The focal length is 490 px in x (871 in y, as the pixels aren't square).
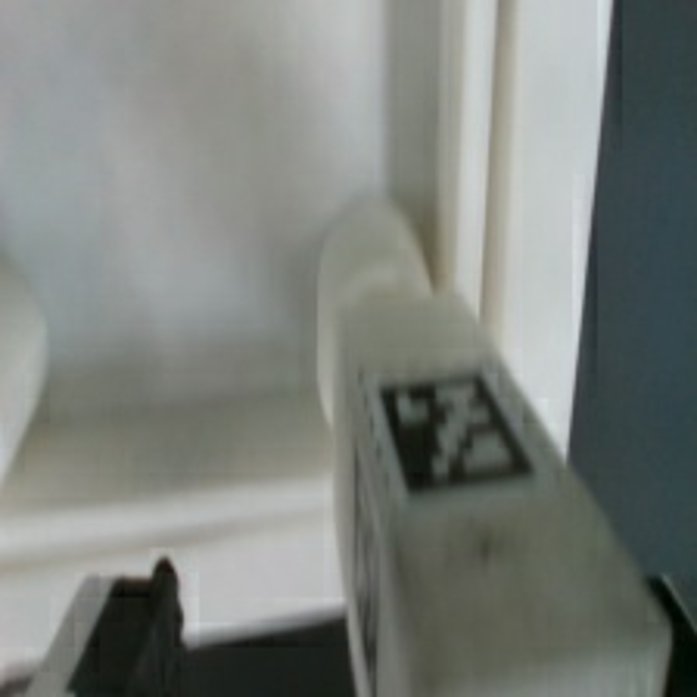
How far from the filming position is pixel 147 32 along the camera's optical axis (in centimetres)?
12.5

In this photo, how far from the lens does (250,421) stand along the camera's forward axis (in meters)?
0.151

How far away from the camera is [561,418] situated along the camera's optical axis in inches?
5.38

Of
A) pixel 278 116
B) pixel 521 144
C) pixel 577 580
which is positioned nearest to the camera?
pixel 577 580

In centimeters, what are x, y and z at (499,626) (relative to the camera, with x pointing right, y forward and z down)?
(1.9, 6.3, 2.0)

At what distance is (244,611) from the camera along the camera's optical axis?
14.9cm

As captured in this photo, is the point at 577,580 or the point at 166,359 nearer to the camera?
the point at 577,580

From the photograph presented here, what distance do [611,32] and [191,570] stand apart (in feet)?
0.475

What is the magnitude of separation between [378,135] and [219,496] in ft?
0.236

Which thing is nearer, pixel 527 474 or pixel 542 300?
pixel 527 474

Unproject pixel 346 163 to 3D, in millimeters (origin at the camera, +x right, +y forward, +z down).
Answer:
(-2, 138, -28)

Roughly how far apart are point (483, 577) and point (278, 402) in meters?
0.098

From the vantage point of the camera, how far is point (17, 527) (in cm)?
13.7

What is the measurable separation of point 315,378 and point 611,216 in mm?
95

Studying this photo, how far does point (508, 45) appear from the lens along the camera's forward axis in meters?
0.106

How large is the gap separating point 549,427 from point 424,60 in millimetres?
66

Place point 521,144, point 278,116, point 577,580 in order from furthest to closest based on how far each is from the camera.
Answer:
1. point 278,116
2. point 521,144
3. point 577,580

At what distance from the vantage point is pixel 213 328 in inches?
5.93

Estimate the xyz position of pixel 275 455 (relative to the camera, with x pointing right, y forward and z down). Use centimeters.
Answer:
(-2.3, 14.3, 1.8)

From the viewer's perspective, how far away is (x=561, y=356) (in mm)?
130

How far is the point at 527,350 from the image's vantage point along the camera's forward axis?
0.424 ft

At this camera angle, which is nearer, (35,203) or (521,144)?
(521,144)

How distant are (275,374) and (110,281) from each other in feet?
0.165
